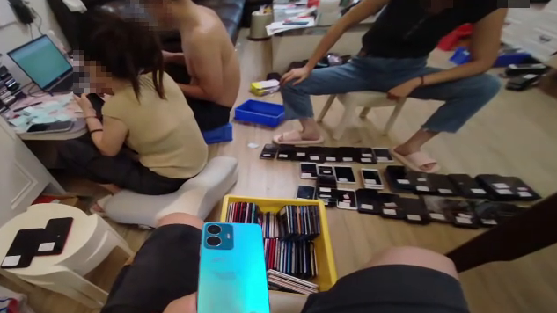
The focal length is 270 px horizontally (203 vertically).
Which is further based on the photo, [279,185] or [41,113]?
[279,185]

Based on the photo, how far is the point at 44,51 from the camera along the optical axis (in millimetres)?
1197

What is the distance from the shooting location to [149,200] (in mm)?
973

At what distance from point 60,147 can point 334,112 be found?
156.3 centimetres

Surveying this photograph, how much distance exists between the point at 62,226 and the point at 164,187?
0.43m

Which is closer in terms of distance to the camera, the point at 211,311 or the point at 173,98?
the point at 211,311

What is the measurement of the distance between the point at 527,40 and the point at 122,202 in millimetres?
2819

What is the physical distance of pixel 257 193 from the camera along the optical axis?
127.7 centimetres

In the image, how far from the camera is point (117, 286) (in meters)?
0.36

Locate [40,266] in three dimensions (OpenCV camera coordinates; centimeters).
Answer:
(-55.5, 33.8, 46.9)

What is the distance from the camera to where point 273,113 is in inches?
72.47

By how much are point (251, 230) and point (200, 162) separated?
77.7cm

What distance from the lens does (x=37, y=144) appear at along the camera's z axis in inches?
35.25

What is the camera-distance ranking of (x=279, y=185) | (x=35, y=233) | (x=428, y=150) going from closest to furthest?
(x=35, y=233), (x=279, y=185), (x=428, y=150)

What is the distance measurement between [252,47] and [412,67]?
2064 millimetres

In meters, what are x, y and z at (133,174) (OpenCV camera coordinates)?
(-0.513, 0.069, 0.921)

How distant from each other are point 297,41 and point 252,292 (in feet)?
7.87

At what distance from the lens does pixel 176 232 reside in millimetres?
426

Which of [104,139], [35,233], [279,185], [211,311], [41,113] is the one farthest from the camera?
[279,185]

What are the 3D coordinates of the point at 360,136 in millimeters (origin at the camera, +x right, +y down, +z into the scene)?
(403, -113, 1817)

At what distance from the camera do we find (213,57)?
1.19 m

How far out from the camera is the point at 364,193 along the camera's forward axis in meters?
1.39
